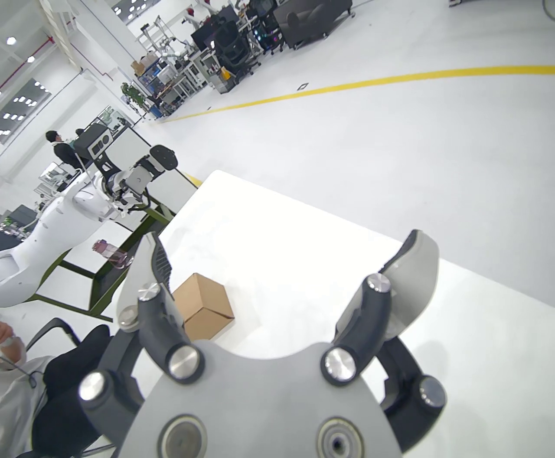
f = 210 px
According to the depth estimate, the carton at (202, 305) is 0.34 m from the camera.
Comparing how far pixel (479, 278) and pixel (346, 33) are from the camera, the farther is pixel (346, 33).
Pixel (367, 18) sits 2.53 m from the camera.
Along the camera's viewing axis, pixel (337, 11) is 2.61 m out.
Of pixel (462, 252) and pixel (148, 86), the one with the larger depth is pixel (148, 86).
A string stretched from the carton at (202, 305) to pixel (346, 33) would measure 3.60 m.
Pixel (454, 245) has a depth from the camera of 0.76 m.
